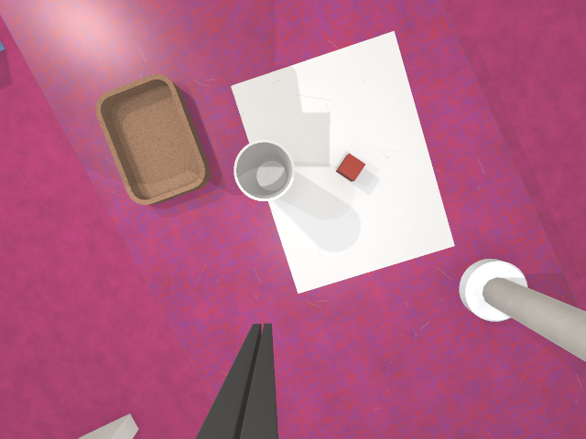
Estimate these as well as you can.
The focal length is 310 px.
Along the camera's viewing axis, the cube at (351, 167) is 42.4 cm out.
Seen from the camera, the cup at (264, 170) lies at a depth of 45.0 cm.
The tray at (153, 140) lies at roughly 45.0 cm from the camera.
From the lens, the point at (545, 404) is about 47.5 cm away.
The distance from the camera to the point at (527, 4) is 109.2 cm.
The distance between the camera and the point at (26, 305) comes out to 121.4 cm.
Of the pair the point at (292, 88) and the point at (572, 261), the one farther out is the point at (572, 261).
